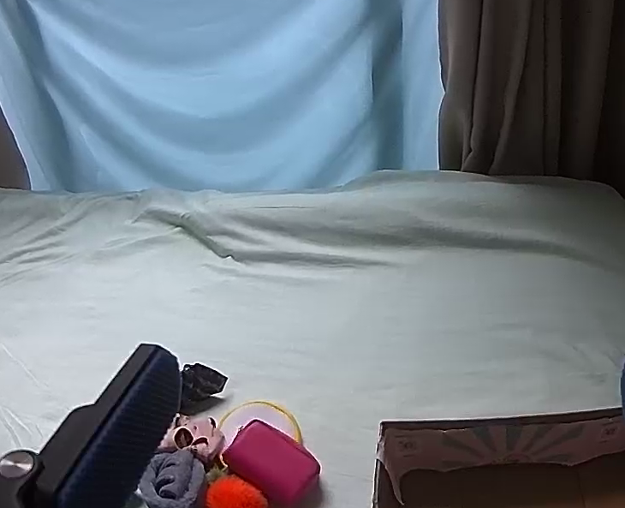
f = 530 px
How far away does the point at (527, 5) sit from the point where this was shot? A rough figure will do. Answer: ~738 mm
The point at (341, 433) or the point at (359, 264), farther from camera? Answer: the point at (359, 264)
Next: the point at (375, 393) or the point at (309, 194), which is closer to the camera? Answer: the point at (375, 393)
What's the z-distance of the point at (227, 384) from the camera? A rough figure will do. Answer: ~711 mm
